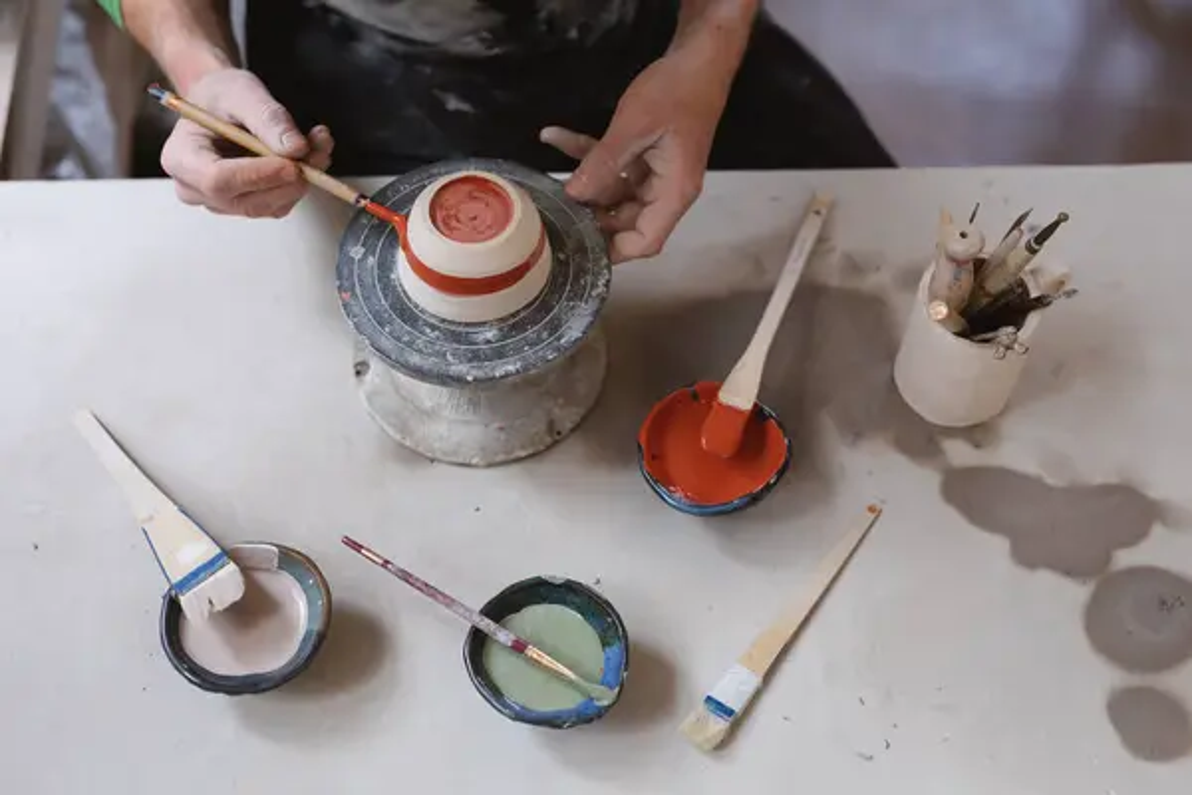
From the look of it, the pottery wheel head is 1.21 metres from the camera.
The metal pottery wheel near 483,358 is approximately 0.18 metres in width.
The estimated depth of the white ceramic bowl from the camera is 1.18 metres.
